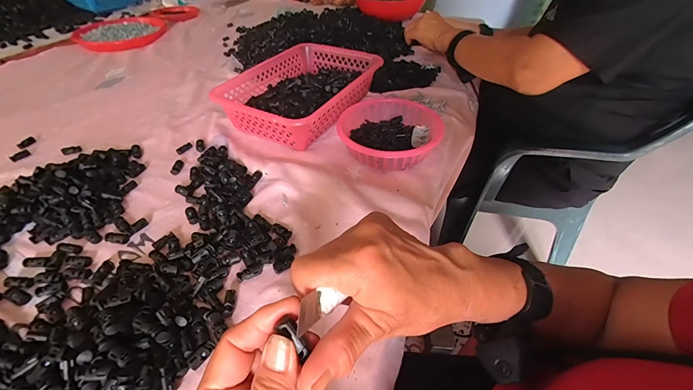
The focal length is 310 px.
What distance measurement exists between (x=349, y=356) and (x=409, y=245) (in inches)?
3.22

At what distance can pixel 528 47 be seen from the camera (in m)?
0.51

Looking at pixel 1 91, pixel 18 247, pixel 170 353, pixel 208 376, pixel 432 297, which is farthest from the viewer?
pixel 1 91

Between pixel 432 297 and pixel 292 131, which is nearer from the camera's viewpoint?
pixel 432 297

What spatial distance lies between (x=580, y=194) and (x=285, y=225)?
1.858ft

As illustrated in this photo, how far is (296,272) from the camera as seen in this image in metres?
0.19

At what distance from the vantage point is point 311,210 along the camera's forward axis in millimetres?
438

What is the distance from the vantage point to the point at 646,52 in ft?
1.50

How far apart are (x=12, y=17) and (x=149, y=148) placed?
93.8 centimetres

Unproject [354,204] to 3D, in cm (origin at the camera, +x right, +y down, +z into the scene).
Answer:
(1.1, 1.3, 44.4)

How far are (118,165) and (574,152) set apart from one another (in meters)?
0.76

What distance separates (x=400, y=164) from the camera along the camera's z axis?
0.48m

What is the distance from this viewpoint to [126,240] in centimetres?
40.6

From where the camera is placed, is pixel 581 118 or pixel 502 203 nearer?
pixel 581 118

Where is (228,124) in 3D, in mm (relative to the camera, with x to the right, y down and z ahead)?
(-225, -134, 600)

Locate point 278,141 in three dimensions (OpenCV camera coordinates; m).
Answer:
(-0.118, -0.093, 0.544)

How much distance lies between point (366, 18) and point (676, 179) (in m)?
1.32

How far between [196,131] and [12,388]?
420 mm

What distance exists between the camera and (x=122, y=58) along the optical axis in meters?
0.82

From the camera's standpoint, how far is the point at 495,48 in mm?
558

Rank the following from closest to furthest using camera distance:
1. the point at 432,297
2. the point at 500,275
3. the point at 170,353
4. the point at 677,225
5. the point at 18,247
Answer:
the point at 432,297 < the point at 500,275 < the point at 170,353 < the point at 18,247 < the point at 677,225

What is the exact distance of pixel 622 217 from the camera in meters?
0.99

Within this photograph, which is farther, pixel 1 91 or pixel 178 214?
pixel 1 91
